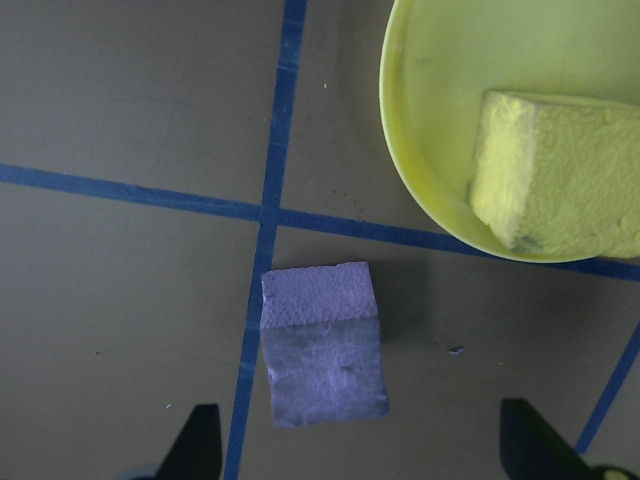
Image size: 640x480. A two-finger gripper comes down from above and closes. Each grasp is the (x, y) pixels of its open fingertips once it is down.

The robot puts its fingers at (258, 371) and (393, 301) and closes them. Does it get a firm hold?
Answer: Yes

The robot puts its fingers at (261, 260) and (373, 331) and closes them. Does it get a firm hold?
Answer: No

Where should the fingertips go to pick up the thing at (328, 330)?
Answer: [[252, 345], [395, 330]]

